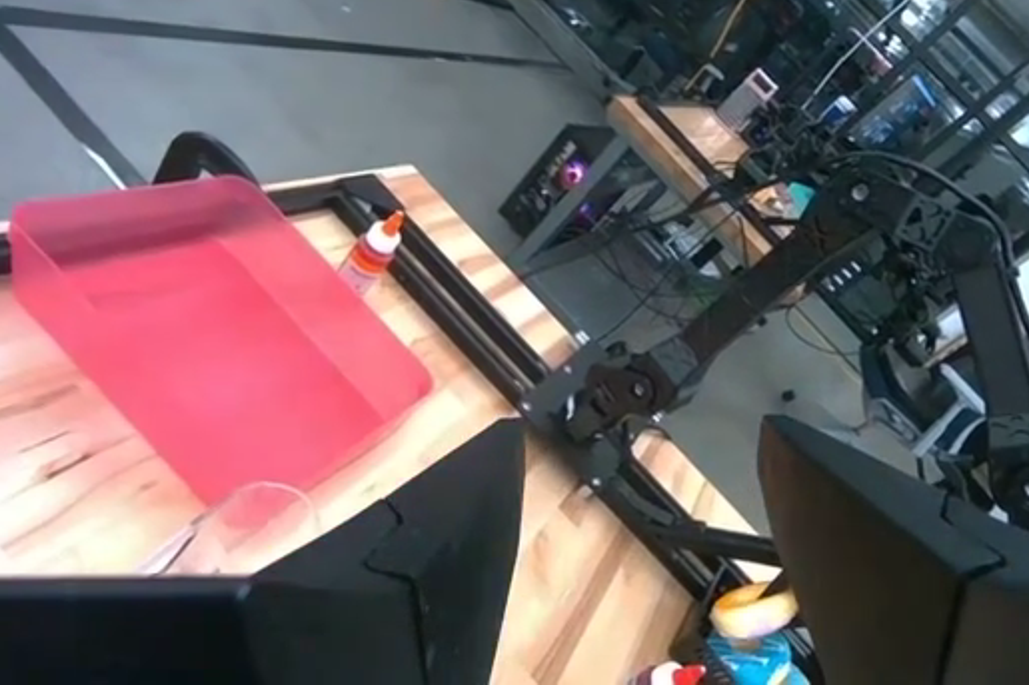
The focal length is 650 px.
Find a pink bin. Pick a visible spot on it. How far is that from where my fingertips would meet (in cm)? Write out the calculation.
Where the fingertips would meet: at (651, 445), depth: about 11.0 cm
Pink bin: at (194, 306), depth: about 52.5 cm
Ahead = object depth - fingertip depth = 52.5 - 11.0 = 41.5 cm
Right of the fingertips: about -33.4 cm
Down from the fingertips: about -4.0 cm
Total distance = sqrt(ahead^2 + right^2 + down^2) = sqrt(41.5^2 + (-33.4)^2 + (-4.0)^2) = 53.4 cm
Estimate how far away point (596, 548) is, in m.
0.651
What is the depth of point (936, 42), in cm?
344.7
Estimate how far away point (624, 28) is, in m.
4.655
